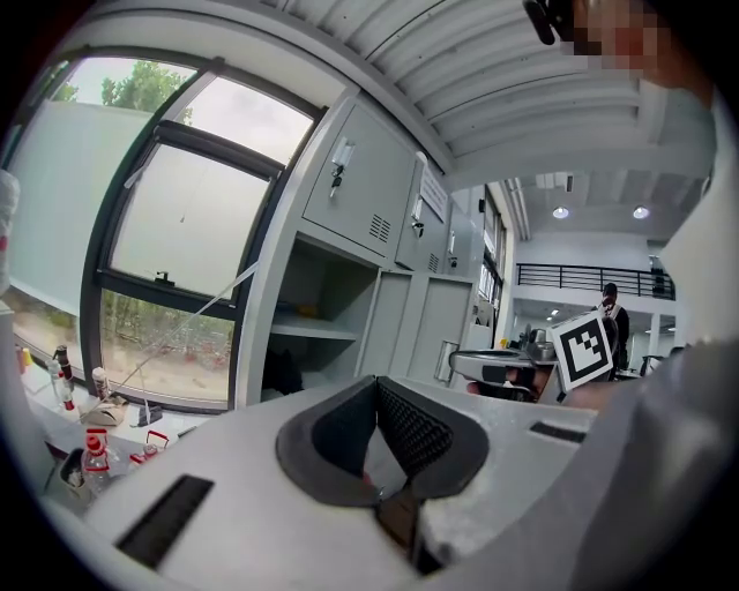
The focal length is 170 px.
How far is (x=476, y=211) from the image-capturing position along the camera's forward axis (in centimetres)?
218.3

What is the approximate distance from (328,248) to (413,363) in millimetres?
342

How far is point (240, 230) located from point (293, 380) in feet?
2.795

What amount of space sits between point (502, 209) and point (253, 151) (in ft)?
19.498

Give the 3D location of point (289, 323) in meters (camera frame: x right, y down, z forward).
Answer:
(-0.210, 0.080, 0.416)

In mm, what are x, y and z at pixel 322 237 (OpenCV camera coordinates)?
(-108, -123, 370)

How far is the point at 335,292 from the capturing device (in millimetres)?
674

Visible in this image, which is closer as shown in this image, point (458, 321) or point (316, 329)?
point (458, 321)

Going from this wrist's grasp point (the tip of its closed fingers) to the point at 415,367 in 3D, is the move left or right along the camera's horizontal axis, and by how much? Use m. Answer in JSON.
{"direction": "right", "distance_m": 0.097}

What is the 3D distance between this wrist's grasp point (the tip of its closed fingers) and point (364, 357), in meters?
0.382

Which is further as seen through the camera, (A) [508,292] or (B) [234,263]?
(A) [508,292]

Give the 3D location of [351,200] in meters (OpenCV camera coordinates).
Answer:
(-0.050, -0.231, 0.404)

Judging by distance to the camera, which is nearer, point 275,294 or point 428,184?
point 275,294

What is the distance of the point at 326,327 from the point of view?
0.515 m

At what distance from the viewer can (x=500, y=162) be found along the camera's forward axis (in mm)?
1115

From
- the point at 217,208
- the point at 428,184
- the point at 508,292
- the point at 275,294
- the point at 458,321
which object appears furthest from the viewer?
the point at 508,292

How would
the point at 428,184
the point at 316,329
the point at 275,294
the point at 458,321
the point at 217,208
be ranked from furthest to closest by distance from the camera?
1. the point at 217,208
2. the point at 428,184
3. the point at 316,329
4. the point at 458,321
5. the point at 275,294

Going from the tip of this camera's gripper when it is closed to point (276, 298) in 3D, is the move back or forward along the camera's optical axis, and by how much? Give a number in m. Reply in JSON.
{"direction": "forward", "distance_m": 0.208}

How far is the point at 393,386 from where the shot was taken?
0.094 m

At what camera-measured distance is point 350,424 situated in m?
0.076

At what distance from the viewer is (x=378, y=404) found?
3.93 inches

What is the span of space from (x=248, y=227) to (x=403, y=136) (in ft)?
4.446

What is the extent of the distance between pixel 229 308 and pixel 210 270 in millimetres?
229

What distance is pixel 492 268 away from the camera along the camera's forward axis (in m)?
3.899

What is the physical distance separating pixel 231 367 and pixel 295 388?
65.2 cm

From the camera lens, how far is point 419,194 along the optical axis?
54.9 cm

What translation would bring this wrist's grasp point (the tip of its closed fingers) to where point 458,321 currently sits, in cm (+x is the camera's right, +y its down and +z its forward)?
(19.2, 1.3, 26.2)
